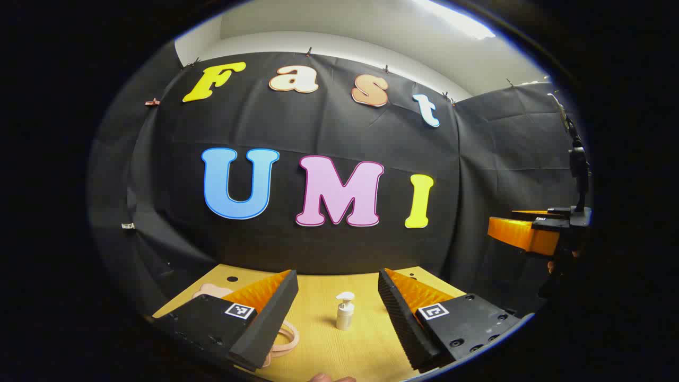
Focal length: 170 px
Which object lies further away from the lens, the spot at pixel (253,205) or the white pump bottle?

The spot at pixel (253,205)

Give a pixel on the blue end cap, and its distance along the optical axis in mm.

Not in the image

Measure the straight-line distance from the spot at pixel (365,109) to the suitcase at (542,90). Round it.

Not in the image

